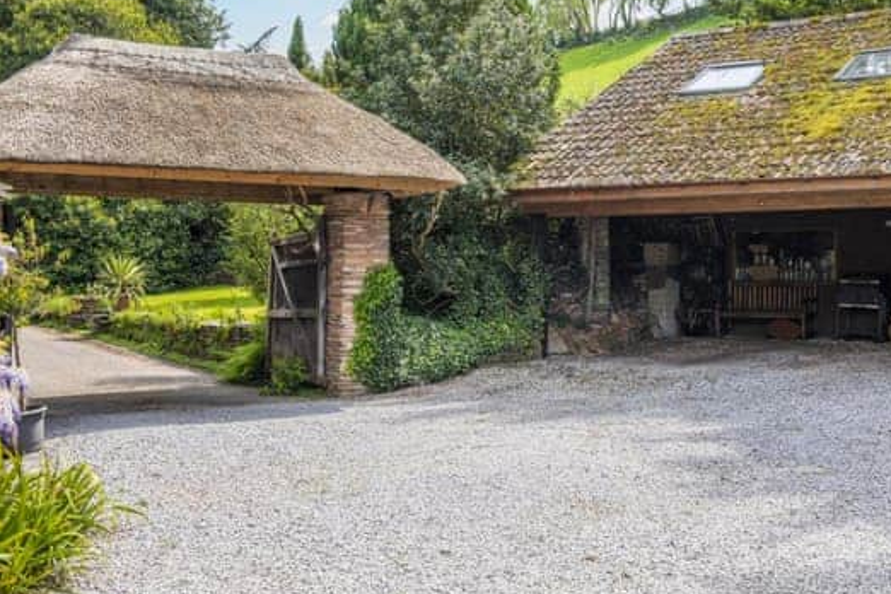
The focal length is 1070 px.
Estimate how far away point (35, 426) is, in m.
8.56
